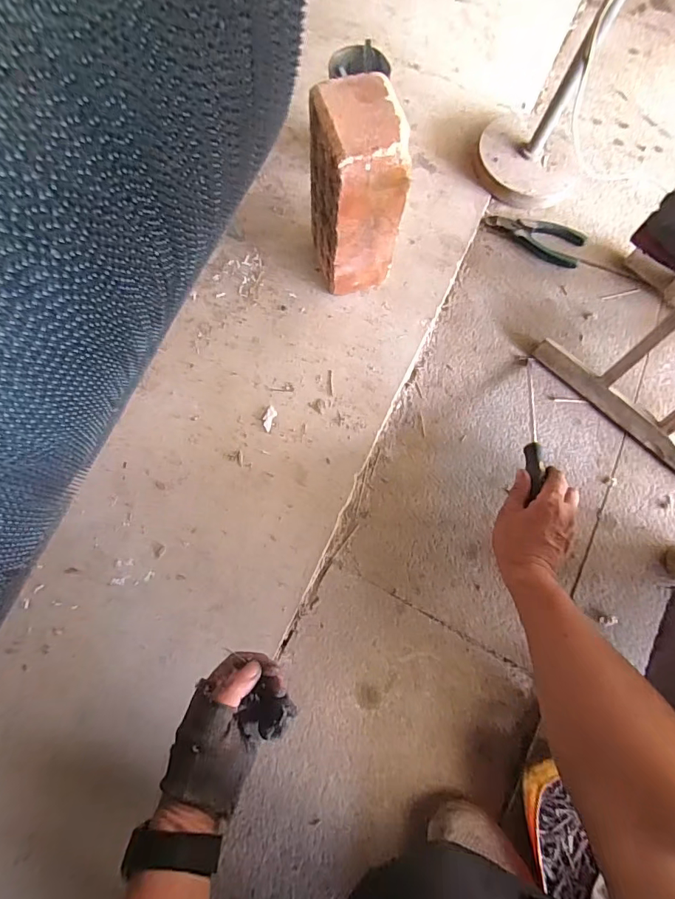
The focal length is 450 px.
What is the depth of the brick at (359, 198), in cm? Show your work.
Edges: (359, 75), (363, 291)
Actual size across the view ≈ 27.2 cm
Apparent size = √((363 − 359)² + (291 − 75)²) = 216 px
Depth = focal length × actual size / apparent size = 450 × 27.2 / 216 = 56.7 cm
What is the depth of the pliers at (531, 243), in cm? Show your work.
Edges: (483, 224), (578, 260)
Actual size across the view ≈ 15.8 cm
Apparent size = √((578 − 483)² + (260 − 224)²) = 102 px
Depth = focal length × actual size / apparent size = 450 × 15.8 / 102 = 69.7 cm
